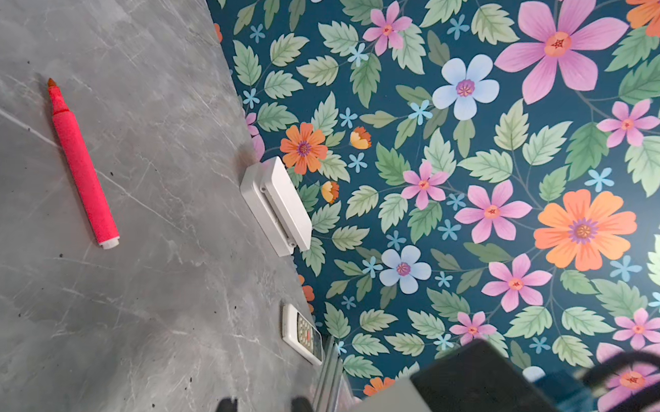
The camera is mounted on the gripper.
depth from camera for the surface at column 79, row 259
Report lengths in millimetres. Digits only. 211
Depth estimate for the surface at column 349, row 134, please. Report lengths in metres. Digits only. 0.623
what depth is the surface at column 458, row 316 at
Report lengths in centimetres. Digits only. 66.2
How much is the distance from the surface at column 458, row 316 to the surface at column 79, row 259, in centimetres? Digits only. 62.4
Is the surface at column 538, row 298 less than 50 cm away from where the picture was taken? Nope.
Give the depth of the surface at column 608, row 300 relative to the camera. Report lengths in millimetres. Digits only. 614
